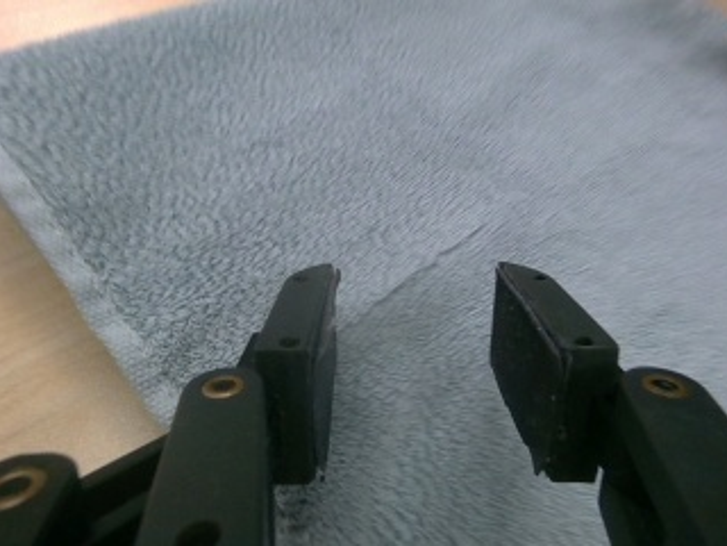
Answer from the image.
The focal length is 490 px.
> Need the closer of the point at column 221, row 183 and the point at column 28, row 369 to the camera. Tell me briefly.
The point at column 28, row 369 is closest.
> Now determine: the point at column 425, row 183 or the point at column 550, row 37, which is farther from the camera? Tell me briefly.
The point at column 550, row 37 is deeper.
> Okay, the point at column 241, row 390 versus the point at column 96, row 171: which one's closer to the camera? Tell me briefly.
That's the point at column 241, row 390.
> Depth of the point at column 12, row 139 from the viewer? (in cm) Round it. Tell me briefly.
I'd estimate 12 cm.
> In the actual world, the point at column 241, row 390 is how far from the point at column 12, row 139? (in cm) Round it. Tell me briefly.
Roughly 10 cm in a straight line.
